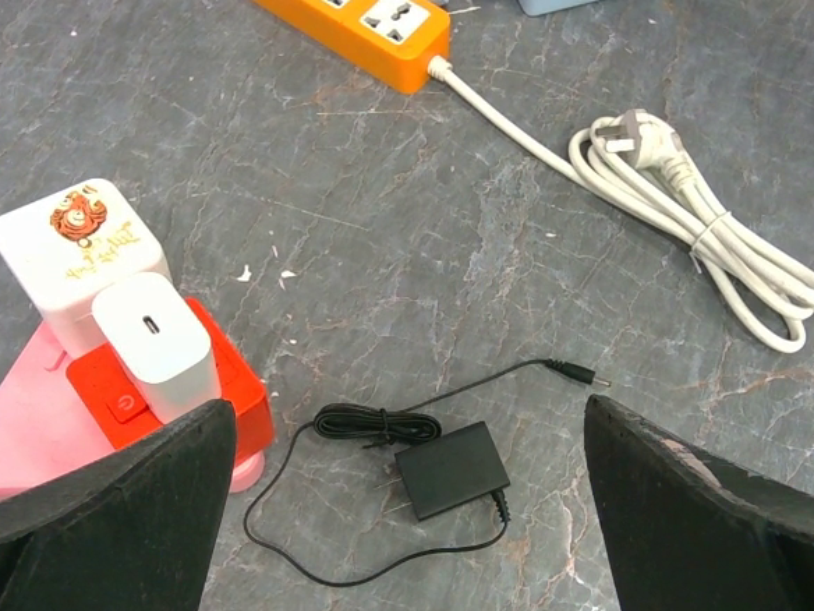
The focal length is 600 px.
**Left or right of the gripper: the white cube?**
Left.

**Distance of the black power adapter from the gripper fingertips? A rough figure will do.**
15 cm.

**Looking down from my wrist, is the white USB-C charger off to my left?**
Yes.

